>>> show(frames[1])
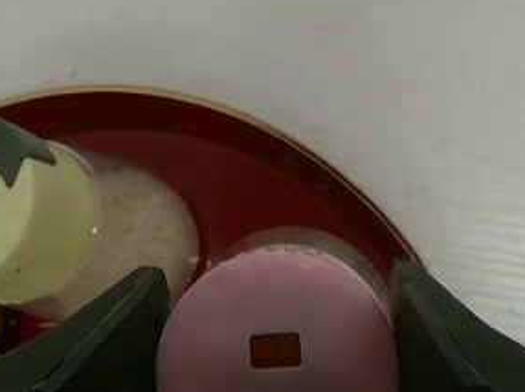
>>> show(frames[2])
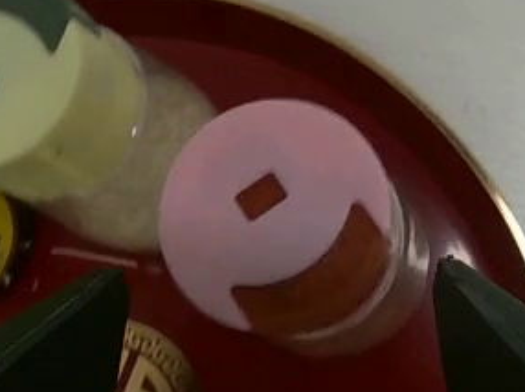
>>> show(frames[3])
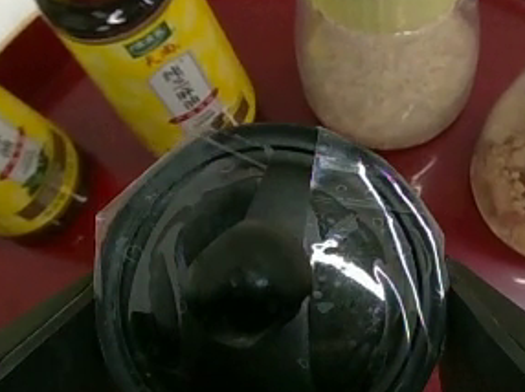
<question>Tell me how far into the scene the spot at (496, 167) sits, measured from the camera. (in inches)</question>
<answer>9</answer>
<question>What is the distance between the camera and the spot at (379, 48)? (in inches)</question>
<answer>8</answer>
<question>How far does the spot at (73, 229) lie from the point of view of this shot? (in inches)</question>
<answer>11</answer>
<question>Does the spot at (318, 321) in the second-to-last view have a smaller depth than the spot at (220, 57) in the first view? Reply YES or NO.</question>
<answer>YES</answer>
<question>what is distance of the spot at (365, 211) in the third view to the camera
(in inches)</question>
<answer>5</answer>
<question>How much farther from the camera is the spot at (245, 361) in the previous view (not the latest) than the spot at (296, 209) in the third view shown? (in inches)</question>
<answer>5</answer>
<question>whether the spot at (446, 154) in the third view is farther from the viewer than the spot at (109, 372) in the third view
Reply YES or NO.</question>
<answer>YES</answer>
